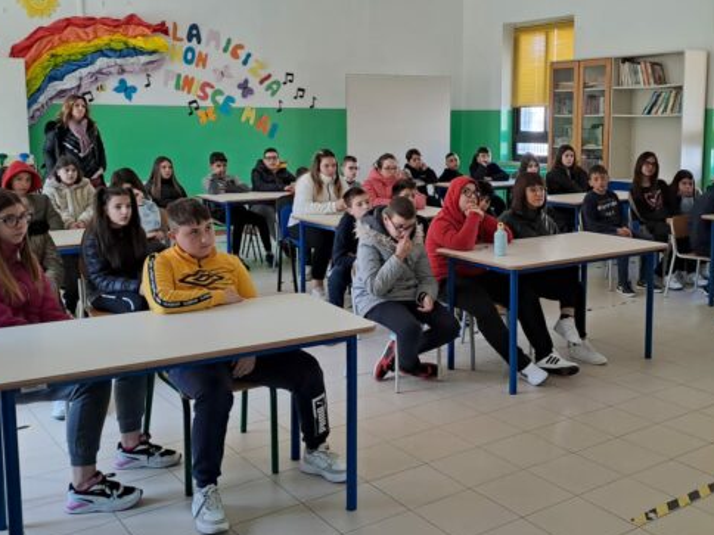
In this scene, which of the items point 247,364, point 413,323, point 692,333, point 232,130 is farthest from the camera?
point 232,130

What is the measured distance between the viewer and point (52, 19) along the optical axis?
8.01m

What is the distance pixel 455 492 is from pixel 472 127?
837 centimetres

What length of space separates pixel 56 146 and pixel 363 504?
5133 mm

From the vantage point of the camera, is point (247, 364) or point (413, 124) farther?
point (413, 124)

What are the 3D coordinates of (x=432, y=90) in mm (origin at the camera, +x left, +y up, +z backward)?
(-992, 2311, -10212)

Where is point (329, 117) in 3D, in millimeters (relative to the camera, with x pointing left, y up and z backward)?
(332, 1858, -9773)

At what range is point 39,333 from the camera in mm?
2711

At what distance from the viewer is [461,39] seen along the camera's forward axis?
10.7m

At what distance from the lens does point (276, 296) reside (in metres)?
3.25

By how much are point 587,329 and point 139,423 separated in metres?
3.04

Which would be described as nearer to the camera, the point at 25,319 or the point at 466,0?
the point at 25,319

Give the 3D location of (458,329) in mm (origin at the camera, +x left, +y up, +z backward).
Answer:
(-533, -324, -4179)

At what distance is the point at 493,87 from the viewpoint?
10443mm

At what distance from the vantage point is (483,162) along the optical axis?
30.8ft

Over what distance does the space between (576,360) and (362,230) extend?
1483mm

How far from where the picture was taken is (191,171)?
8.99 metres

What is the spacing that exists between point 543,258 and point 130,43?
5.86 m

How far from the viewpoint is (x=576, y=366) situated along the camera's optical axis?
13.9ft

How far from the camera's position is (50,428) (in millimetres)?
3735

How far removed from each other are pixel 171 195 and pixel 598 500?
5498mm

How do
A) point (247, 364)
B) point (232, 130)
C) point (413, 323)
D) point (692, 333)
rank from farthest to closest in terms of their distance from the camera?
point (232, 130) > point (692, 333) > point (413, 323) > point (247, 364)

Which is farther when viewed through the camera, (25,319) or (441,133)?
(441,133)
